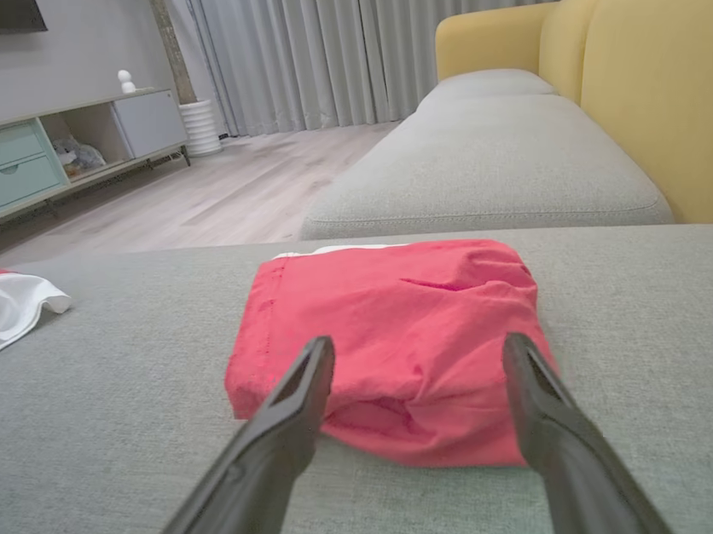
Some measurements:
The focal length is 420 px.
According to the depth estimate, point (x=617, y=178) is 0.57 metres from the camera.
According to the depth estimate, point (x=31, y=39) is 2.51 metres from the camera.
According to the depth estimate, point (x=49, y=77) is 2.59 metres from the camera.
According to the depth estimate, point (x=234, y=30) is 3.72 metres from the camera.
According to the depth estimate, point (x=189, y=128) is 3.30 metres from the camera.
